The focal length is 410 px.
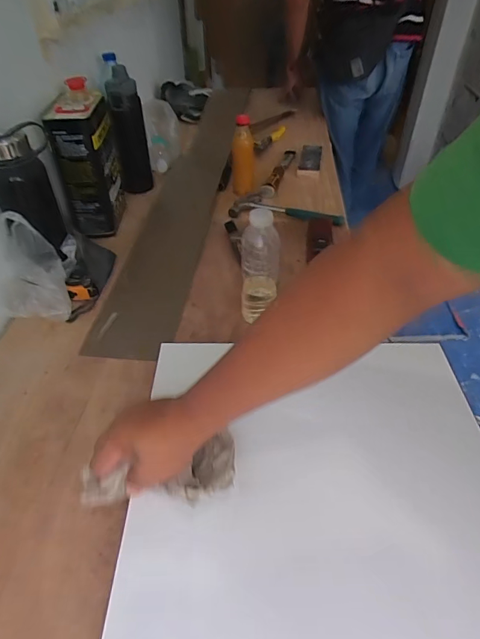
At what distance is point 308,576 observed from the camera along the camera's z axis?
1.340 feet

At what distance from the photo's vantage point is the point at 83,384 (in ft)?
1.894

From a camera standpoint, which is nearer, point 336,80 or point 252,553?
point 252,553

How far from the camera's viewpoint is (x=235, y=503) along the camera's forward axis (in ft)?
1.435

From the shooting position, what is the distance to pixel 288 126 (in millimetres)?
1360

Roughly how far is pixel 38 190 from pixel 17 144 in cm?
7.9

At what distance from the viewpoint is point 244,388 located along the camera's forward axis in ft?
1.196

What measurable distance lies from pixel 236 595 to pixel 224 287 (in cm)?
47.7

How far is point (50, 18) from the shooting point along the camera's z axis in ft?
2.551

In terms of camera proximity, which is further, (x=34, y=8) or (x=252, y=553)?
(x=34, y=8)

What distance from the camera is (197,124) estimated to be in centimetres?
134.9

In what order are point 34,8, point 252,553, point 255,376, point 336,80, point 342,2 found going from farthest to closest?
point 336,80 > point 342,2 > point 34,8 > point 252,553 > point 255,376

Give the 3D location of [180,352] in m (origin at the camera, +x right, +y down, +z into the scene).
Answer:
(-0.086, 0.048, 0.589)

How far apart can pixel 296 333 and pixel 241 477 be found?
0.201 metres

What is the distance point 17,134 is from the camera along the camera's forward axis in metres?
0.616

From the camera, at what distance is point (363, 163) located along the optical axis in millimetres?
1534

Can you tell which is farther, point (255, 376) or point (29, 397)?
point (29, 397)

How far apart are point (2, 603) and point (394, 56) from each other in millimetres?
1495

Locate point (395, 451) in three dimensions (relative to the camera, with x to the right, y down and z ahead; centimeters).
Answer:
(18.4, 15.6, 48.9)

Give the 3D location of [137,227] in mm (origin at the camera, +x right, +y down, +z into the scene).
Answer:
(-233, -208, 931)

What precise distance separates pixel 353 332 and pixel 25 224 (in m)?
0.534

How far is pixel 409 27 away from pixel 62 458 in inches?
57.10

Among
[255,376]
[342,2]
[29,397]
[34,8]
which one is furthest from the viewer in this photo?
[342,2]
